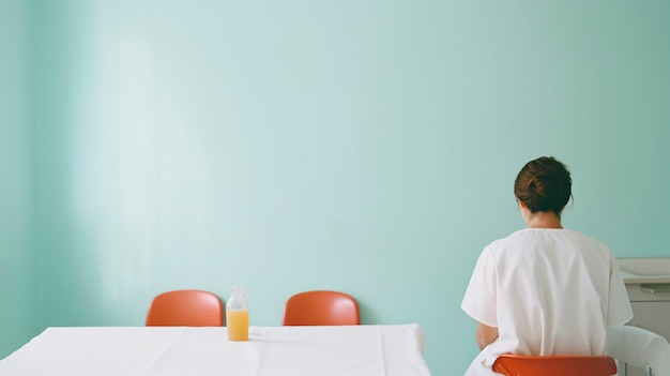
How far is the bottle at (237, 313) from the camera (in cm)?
252.9
